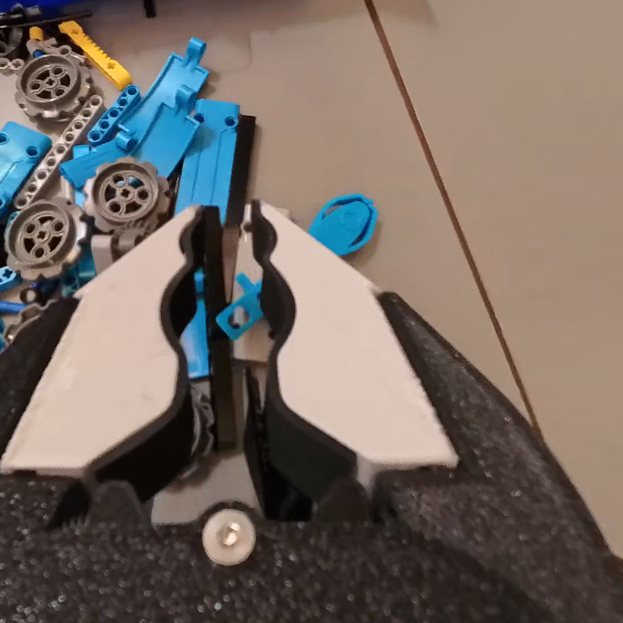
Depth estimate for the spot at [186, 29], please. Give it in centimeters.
Around 22.7 centimeters.
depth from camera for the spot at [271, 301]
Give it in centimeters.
Around 10.7 centimeters.
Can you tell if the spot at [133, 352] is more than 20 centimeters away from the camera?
No.
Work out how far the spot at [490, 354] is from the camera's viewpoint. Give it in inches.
Around 8.6 inches.
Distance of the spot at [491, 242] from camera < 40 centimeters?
Yes.
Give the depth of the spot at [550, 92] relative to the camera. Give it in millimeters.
Around 257 millimeters.
